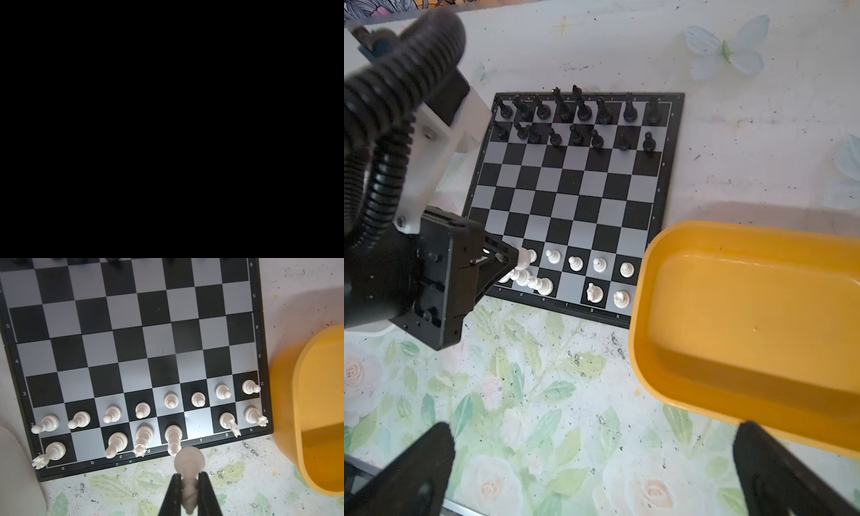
the depth at the board @ (127, 346)?
Answer: Roughly 19.3 cm.
the depth at point (158, 449)?
Answer: Roughly 20.3 cm.
the depth at the vacant back-row square @ (197, 422)?
Answer: Roughly 20.0 cm.
